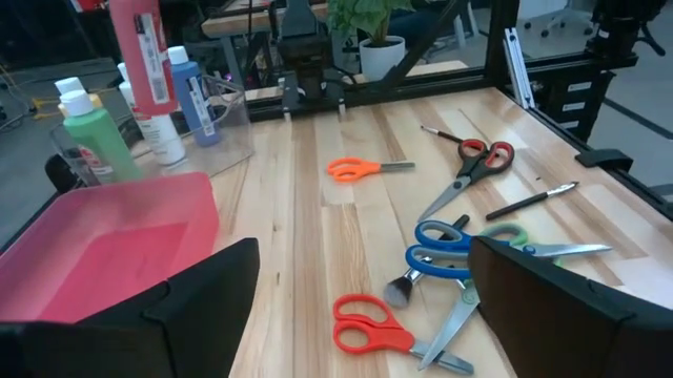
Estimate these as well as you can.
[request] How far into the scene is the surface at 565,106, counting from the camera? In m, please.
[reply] 0.706
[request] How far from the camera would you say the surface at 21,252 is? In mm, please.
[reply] 366
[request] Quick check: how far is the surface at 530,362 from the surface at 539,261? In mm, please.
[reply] 24
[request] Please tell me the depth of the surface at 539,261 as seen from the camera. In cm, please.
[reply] 8.6
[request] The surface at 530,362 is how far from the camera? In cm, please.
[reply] 8.0
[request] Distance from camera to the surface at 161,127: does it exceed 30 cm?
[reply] Yes
